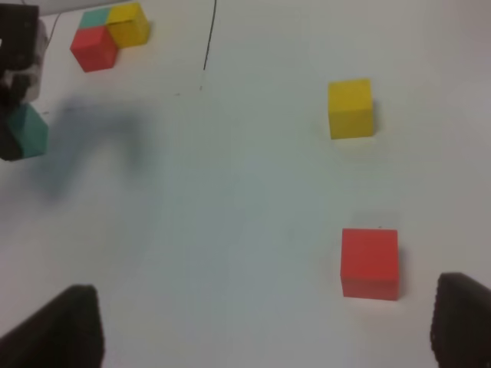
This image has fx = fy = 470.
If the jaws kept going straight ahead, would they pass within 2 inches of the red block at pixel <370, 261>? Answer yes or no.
no
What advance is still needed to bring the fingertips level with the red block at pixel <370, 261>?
About 6.6 inches.
